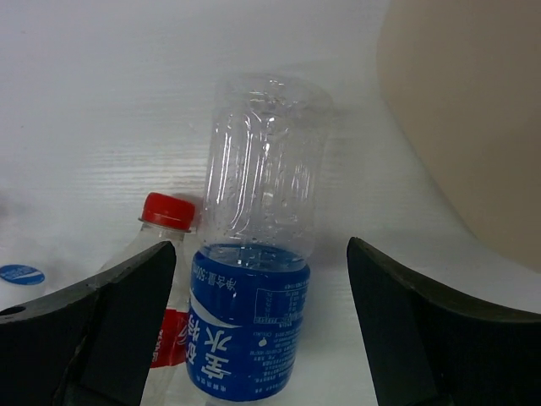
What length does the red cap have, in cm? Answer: 3.0 centimeters
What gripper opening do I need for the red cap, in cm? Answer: 1.8 centimeters
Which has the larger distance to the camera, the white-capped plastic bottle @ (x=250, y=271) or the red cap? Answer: the red cap
